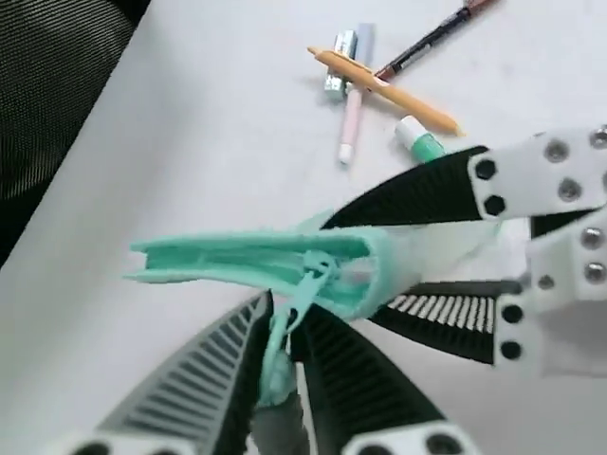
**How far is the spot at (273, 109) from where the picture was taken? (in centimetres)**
roughly 36 centimetres

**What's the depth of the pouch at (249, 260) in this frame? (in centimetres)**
roughly 15 centimetres

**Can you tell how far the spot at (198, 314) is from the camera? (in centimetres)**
roughly 35 centimetres

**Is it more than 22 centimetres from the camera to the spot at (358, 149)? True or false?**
true

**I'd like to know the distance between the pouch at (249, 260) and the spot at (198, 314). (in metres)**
roughly 0.22 metres

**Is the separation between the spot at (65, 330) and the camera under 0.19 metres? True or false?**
false

